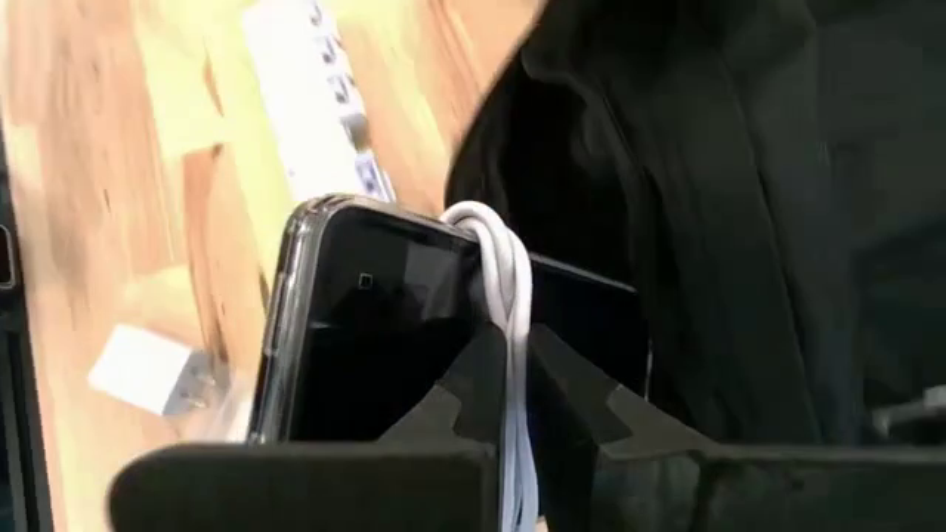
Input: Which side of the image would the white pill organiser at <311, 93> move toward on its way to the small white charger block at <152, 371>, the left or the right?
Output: Left.
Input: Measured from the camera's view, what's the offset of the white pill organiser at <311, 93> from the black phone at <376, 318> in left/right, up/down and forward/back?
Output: 7.7cm to the left / 11.7cm up / 19.0cm forward.
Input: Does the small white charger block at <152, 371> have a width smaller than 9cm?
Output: Yes.
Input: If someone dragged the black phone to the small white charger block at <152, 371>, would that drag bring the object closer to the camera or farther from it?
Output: Farther.
